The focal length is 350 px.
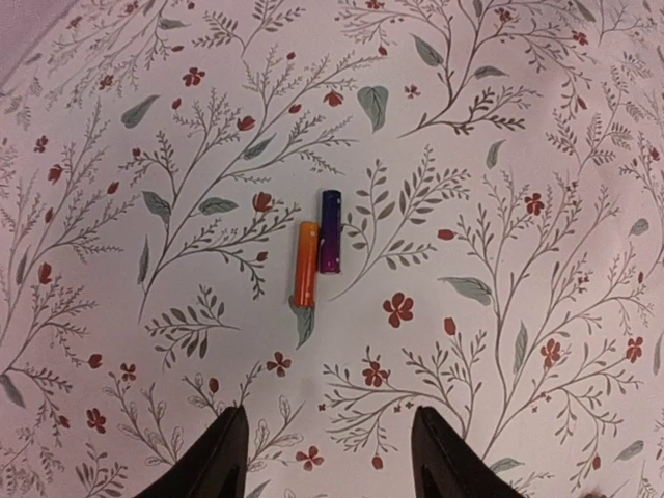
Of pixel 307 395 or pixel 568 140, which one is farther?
pixel 568 140

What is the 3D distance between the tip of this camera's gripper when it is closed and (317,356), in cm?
8.3

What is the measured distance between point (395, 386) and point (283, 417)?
0.061m

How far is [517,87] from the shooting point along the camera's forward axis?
204mm

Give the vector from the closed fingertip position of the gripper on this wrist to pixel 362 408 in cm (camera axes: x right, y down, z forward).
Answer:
(1.7, 3.2, 7.7)

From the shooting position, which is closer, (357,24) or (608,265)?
(608,265)

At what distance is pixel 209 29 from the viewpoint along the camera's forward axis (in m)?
0.223

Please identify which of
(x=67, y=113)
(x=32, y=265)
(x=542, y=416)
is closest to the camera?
(x=542, y=416)

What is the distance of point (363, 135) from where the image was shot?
0.199 meters

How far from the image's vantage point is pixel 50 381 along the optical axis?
175 millimetres

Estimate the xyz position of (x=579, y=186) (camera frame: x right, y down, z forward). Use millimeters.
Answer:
(162, -37, 189)

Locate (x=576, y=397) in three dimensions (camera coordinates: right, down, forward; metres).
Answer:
(0.148, 0.092, 0.163)

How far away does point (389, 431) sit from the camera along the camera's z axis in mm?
166

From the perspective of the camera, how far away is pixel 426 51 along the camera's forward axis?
0.211m

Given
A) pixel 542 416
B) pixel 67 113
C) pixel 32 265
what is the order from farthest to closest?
pixel 67 113, pixel 32 265, pixel 542 416

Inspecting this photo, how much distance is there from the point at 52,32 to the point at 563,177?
1.551 feet

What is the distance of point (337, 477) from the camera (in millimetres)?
161

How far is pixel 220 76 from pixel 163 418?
21.7cm

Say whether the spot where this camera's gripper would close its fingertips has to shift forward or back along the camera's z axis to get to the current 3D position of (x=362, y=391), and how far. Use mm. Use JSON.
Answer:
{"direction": "forward", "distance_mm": 78}

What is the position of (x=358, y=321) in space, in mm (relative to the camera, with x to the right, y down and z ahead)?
(15, 40, 178)

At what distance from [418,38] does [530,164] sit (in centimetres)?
11.5

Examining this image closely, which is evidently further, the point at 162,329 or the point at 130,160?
the point at 130,160

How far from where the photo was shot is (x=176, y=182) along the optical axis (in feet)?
0.649

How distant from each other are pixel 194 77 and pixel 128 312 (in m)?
0.160

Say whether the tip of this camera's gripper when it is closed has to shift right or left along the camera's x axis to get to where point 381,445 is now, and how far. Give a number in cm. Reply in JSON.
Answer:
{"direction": "right", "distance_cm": 2.7}

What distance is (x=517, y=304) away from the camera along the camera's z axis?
0.176 metres

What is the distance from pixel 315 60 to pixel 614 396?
29.4 centimetres
